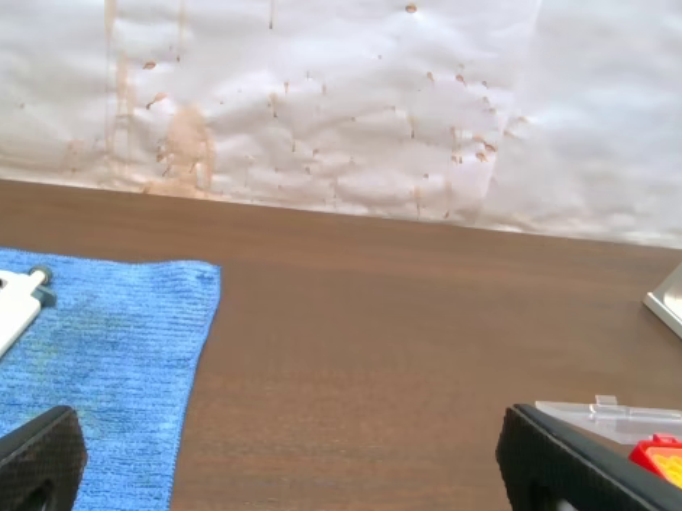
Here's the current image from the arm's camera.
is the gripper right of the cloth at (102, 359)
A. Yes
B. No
A. Yes
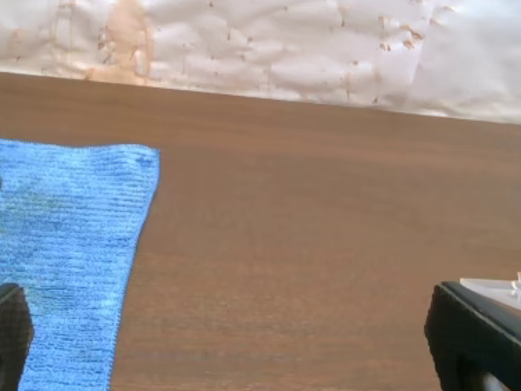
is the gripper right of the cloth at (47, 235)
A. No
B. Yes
B. Yes
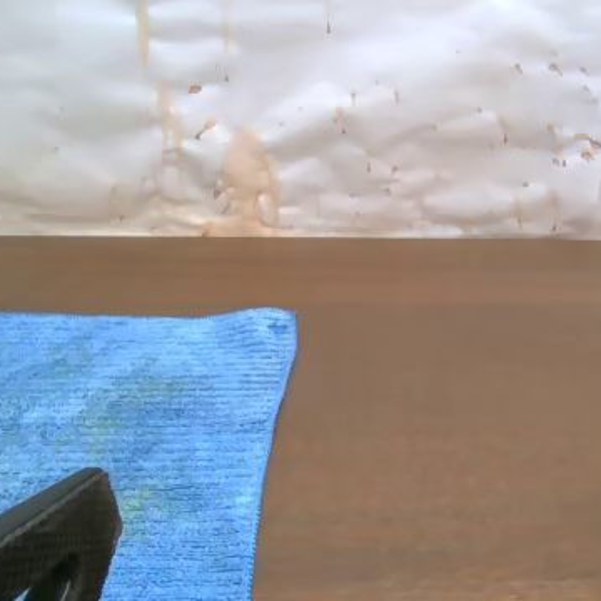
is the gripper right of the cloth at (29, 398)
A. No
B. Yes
B. Yes
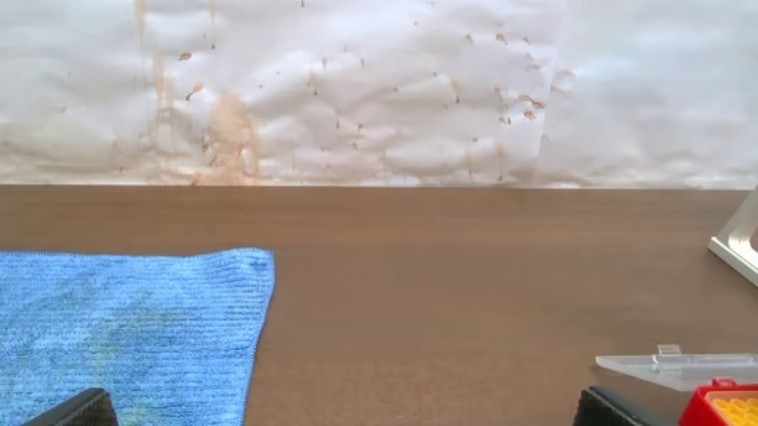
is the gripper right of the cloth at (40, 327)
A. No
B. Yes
B. Yes
